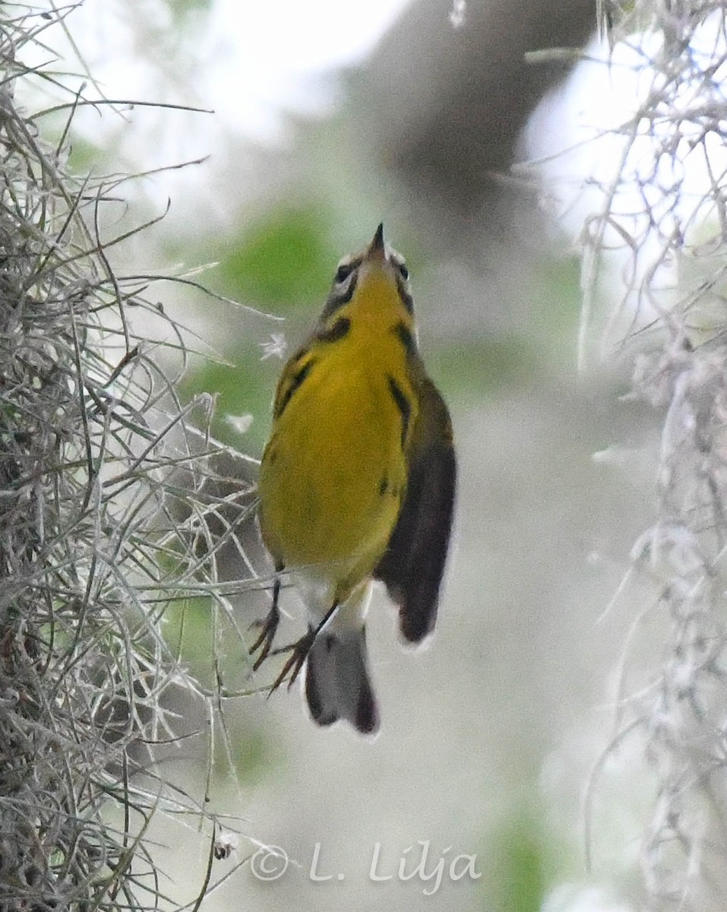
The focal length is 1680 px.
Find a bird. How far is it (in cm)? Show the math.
Location: (355, 483)
Endpoints: (330, 724), (380, 224)
Size in the image = √((380 − 330)² + (724 − 224)²) = 502 px
Actual size ≈ 10.8 cm
Depth = focal length × actual size ÷ size in the image = 1680 × 10.8 ÷ 502 = 36.1 cm
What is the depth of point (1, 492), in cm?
29.5
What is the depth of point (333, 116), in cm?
42.9
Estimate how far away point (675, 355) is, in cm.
35.6
